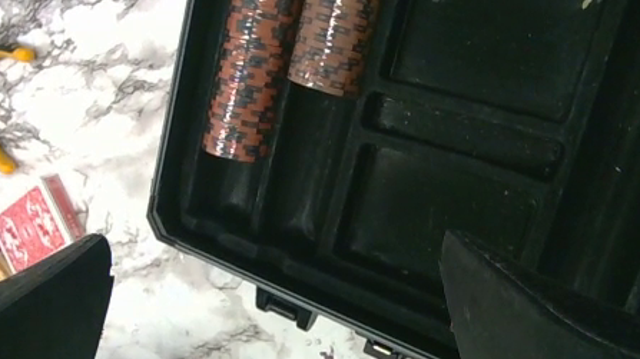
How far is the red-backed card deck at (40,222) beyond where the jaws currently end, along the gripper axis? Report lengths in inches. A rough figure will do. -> 7 in
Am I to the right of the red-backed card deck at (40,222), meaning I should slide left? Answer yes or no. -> yes
